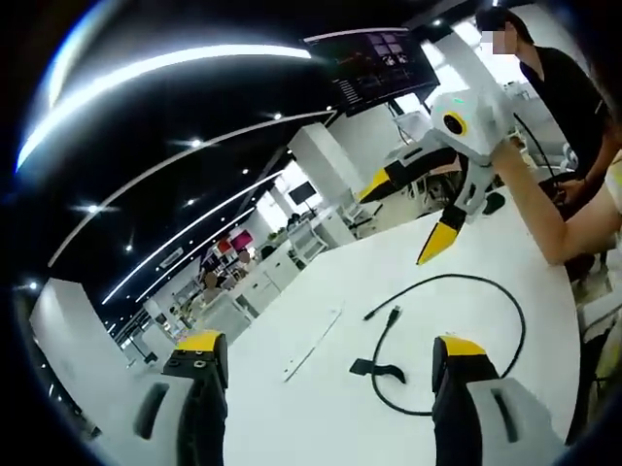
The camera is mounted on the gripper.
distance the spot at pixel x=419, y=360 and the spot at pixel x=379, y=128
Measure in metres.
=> 4.87 m
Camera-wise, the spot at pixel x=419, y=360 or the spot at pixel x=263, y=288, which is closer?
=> the spot at pixel x=419, y=360
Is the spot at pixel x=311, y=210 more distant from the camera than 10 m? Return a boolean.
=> false
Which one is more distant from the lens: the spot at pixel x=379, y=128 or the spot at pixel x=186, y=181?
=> the spot at pixel x=379, y=128
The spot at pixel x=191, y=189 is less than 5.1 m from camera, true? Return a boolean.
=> true
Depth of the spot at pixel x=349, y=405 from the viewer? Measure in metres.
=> 0.27 m
